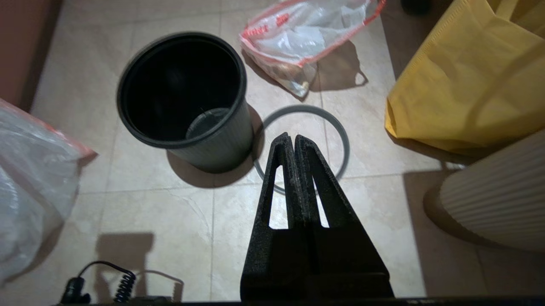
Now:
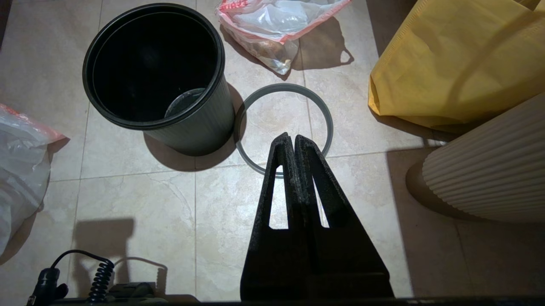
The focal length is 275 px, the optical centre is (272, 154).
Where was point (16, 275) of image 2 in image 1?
[43, 283]
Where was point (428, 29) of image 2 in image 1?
[444, 56]
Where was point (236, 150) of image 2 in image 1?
[254, 169]
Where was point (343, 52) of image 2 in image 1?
[358, 74]
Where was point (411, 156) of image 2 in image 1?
[429, 179]
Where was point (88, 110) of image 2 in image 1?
[116, 128]
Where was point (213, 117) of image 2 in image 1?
[234, 137]
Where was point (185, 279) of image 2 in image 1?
[200, 294]
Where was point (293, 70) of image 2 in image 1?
[310, 92]
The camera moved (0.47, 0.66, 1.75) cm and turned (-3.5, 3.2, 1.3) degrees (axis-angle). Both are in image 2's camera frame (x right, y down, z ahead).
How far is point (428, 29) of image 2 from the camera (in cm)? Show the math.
Match in image 1: (444, 56)
Lens distortion: small
With the camera's turn undone = (444, 56) rotated by (3.5, -3.2, -1.3) degrees = (425, 36)
Parallax in y = 36 - 29 = 7 px, too small to triangulate
Depth ≈ 47.9 cm
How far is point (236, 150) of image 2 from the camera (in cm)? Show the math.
Match in image 1: (254, 169)
Lens distortion: small
With the camera's turn undone = (254, 169) rotated by (3.5, -3.2, -1.3) degrees = (239, 153)
Parallax in x = 239 - 236 = 3 px, too small to triangulate
Depth ≈ 71.0 cm
